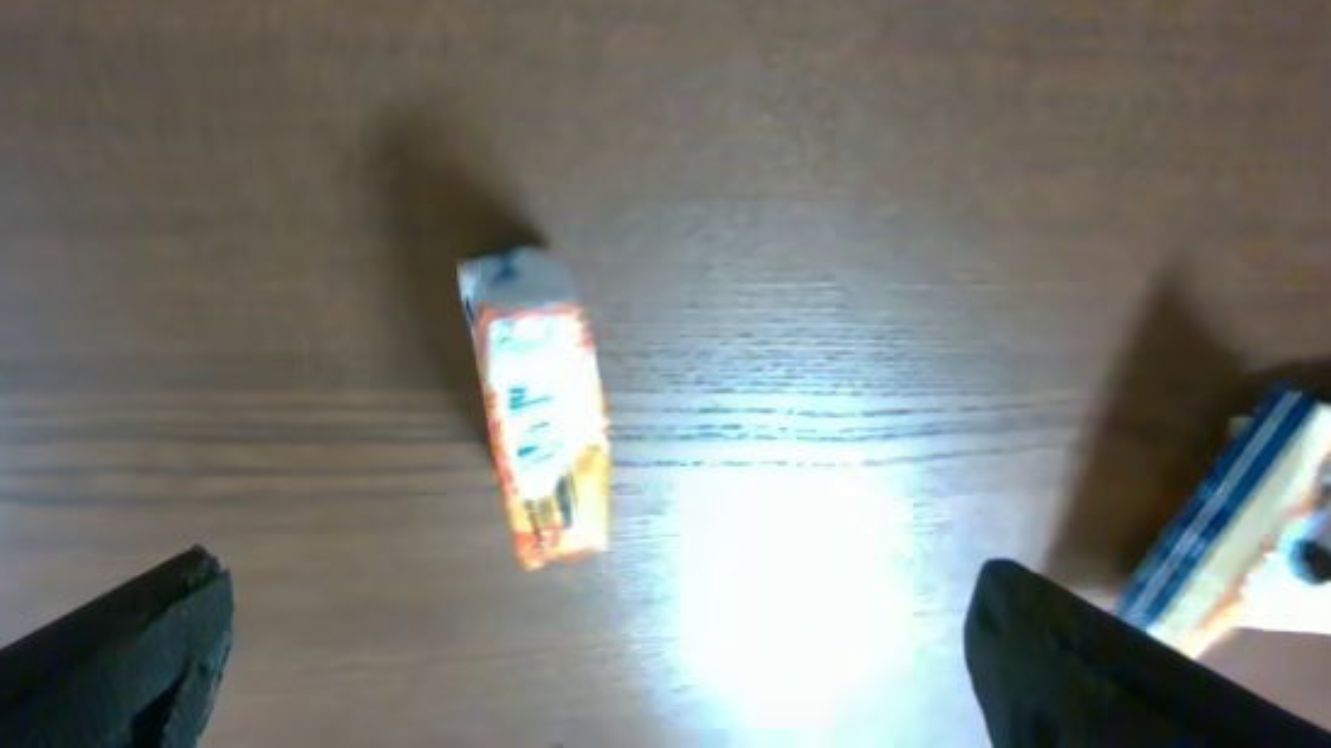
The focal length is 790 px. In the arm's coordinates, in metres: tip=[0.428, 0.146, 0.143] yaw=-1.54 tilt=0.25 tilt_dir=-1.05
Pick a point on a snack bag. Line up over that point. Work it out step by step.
Snack bag: at (535, 348)
Where the gripper would land: (504, 325)
Error right in the image ≈ 0.007 m
Error up in the image ≈ -0.005 m
Image right, in the arm's axes = (cos(yaw), sin(yaw)) = (cos(-1.54), sin(-1.54)) = (0.031, -1.000)
Image up, in the arm's axes = (-sin(yaw), cos(yaw)) = (1.000, 0.031)
Move = error right · image right + error up · image up = 0.007 · (0.031, -1.000) + (-0.005) · (1.000, 0.031) = (-0.005, -0.007) m
Target = tip + move = (0.428, 0.146) + (-0.005, -0.007) = (0.423, 0.139) m
Length of the move = √((-0.005)² + (-0.007)²) = 0.009 m
Already lined up (within 0.02 m)? 0.009 < 0.02, so yes
